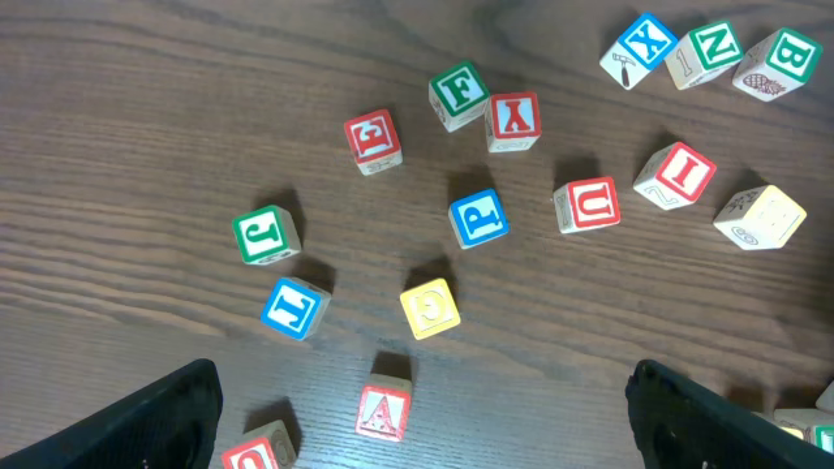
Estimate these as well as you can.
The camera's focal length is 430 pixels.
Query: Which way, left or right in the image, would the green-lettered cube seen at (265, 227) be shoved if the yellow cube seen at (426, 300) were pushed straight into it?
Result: left
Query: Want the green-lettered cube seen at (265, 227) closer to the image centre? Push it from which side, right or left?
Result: left
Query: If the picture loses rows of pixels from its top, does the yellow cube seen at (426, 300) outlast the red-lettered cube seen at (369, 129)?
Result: yes
